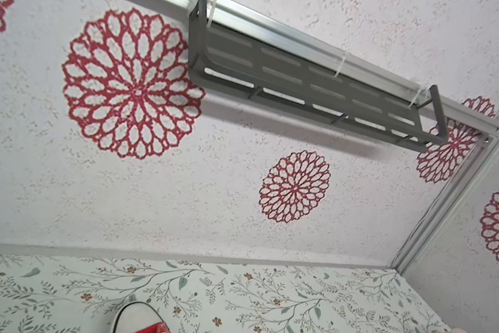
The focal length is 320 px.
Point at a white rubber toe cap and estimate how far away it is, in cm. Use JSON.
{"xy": [137, 317], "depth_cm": 48.6}
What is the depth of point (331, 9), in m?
0.508
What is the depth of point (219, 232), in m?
0.668
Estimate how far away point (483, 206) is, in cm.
80.0
